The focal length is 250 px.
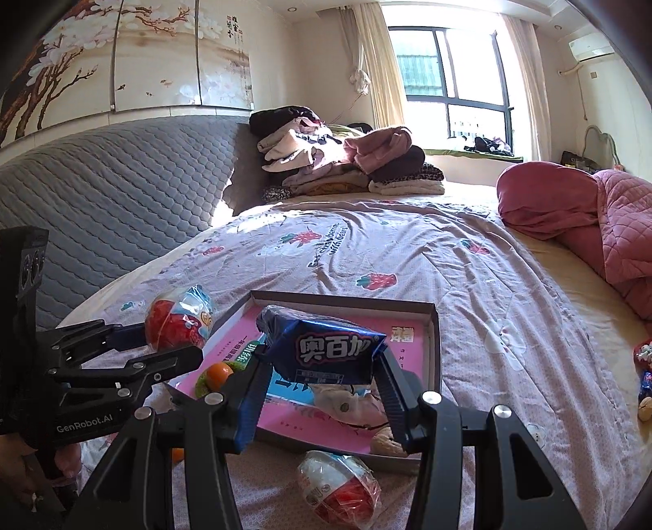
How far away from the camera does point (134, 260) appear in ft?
2.235

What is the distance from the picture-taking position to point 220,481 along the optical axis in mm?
44

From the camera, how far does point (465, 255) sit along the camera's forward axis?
46.9cm

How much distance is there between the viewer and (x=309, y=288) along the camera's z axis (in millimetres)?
465

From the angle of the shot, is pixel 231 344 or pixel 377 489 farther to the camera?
pixel 231 344

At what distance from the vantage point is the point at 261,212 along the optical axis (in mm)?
1009

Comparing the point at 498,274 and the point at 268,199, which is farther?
the point at 268,199

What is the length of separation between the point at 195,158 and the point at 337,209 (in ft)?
2.290

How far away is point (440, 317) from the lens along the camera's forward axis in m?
0.338

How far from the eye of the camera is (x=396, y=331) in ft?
1.069

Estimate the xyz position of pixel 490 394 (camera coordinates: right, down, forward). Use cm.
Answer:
(18.0, 11.8, 20.7)

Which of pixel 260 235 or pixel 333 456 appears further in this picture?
pixel 260 235

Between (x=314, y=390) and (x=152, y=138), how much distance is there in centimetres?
108.0

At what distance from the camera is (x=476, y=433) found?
0.060m

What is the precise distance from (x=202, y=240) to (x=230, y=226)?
124 mm

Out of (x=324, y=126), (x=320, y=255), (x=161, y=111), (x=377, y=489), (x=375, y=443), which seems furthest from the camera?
(x=324, y=126)

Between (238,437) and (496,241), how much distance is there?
0.655 metres

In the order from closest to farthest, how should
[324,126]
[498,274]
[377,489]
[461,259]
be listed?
[377,489]
[498,274]
[461,259]
[324,126]

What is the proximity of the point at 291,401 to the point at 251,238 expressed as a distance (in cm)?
58.3

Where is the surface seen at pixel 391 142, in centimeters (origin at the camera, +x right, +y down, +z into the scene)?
(32.7, -68.6, 103.5)

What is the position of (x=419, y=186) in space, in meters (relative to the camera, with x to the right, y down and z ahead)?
(0.459, -0.475, 1.075)

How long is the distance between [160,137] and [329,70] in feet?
7.632

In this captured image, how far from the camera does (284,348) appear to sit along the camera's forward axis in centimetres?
9.7
